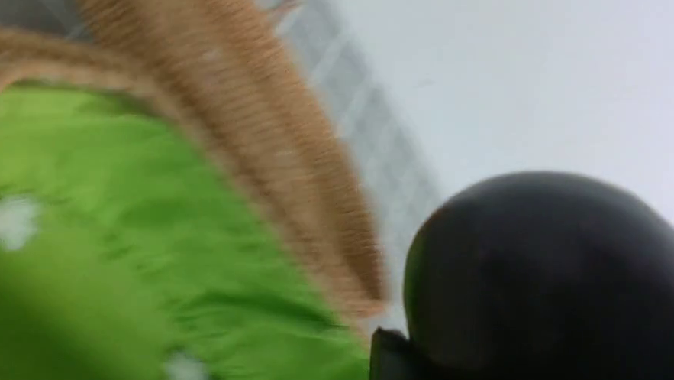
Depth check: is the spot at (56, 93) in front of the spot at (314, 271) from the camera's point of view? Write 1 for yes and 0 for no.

1

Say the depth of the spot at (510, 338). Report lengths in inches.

3.8 inches

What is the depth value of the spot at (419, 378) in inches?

3.8 inches

